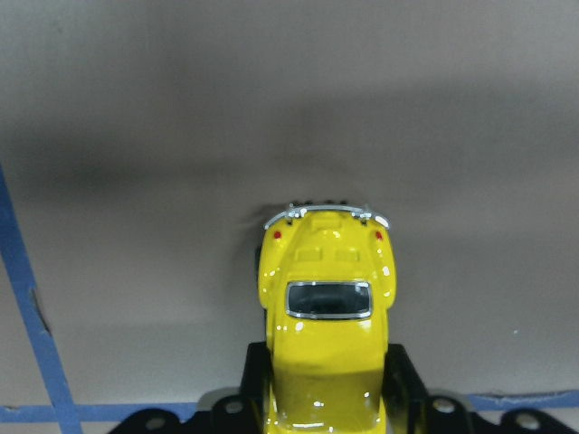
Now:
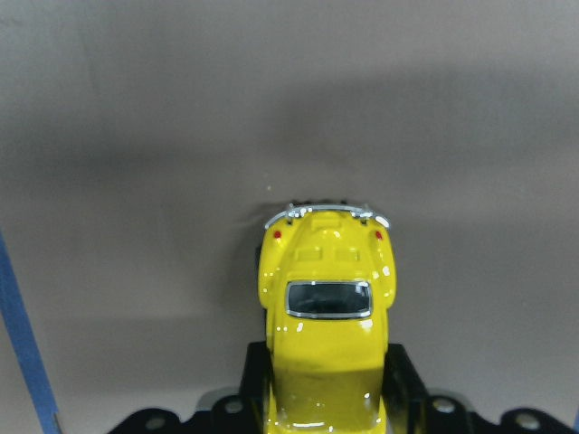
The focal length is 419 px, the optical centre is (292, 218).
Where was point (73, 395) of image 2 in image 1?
[53, 271]
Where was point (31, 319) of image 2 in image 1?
[3, 171]
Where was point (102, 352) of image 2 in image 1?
[85, 214]
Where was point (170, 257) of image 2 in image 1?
[160, 86]
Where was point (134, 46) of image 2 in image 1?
out of view
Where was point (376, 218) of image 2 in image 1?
moved
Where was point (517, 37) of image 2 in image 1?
out of view
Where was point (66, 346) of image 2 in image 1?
[43, 206]
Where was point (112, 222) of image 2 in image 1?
[92, 40]
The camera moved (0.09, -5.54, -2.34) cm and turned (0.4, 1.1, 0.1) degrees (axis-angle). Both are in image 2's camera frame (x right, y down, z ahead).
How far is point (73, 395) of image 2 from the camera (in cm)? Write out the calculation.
In image 1: (53, 271)
Lens distortion: small
Without the rotation = (53, 271) rotated by (-0.4, -1.1, -0.1) degrees = (42, 275)
Shift in y = 275 − 395 = -120 px
Pixels from centre = 275 − 218 = 57 px
Depth = (focal length × move down − pixels from centre × move ahead) ÷ shift = (419 × (-5.54) − 57 × (-2.34)) ÷ (-120) = (-2321.26 − (-133.38)) ÷ (-120) = -2187.88 ÷ (-120) = 18.2 cm
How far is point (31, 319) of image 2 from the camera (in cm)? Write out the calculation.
In image 1: (3, 171)
Lens distortion: small
Without the rotation = (3, 171) rotated by (-0.4, -1.1, -0.1) degrees = (-9, 174)
Shift in y = 174 − 319 = -145 px
Pixels from centre = 174 − 218 = -44 px
Depth = (focal length × move down − pixels from centre × move ahead) ÷ shift = (419 × (-5.54) − (-44) × (-2.34)) ÷ (-145) = (-2321.26 − 102.96) ÷ (-145) = -2424.22 ÷ (-145) = 16.7 cm
